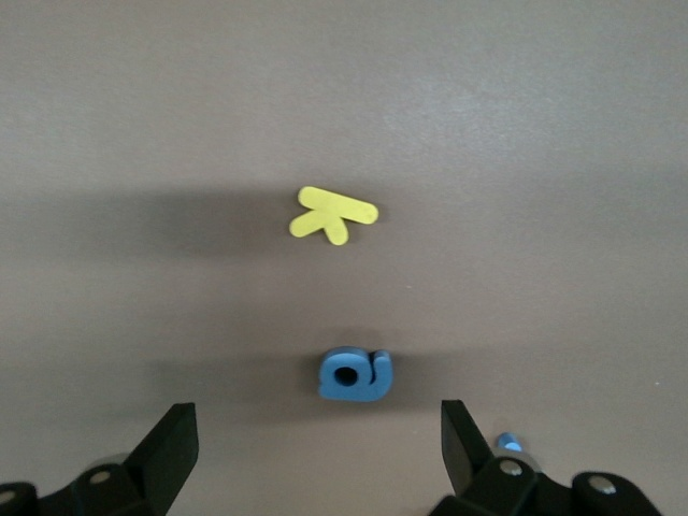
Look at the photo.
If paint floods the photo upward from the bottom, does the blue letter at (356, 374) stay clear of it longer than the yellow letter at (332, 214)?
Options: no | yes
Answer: no
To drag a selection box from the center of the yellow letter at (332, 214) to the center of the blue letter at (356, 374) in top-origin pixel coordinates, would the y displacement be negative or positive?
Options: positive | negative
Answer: positive
